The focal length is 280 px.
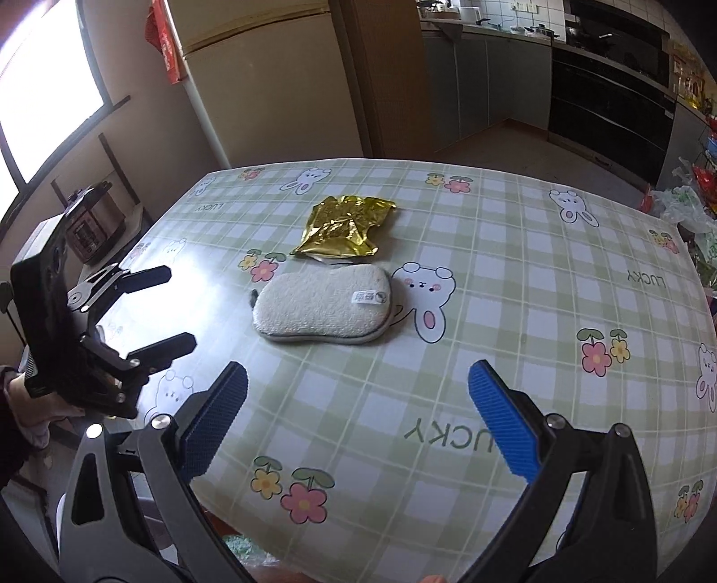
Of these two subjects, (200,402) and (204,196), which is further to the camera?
(204,196)

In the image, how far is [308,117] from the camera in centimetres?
74.3

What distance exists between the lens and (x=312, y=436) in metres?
0.21

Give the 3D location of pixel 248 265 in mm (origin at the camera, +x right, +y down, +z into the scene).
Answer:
(-156, -32, 370)

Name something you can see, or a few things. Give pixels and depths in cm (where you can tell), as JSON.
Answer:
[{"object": "pressure cooker", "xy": [92, 224]}, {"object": "fridge", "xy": [265, 81], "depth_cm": 58.8}]

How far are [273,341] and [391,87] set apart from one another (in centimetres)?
95.5

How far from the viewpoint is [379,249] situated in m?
0.34

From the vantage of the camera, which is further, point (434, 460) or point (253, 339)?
point (253, 339)

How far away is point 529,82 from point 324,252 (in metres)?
2.01

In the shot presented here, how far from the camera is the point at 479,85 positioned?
1178 mm

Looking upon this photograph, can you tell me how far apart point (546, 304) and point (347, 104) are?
0.88 meters

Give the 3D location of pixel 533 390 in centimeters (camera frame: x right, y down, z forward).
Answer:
(15.4, 9.1, 19.6)

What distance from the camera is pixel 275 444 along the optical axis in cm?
21.2

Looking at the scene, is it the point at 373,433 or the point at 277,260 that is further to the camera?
the point at 277,260

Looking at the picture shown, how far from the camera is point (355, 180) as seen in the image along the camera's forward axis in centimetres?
45.6

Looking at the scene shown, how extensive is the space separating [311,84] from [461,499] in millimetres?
972

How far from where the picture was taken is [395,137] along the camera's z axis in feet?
3.12

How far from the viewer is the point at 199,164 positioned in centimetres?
111.2
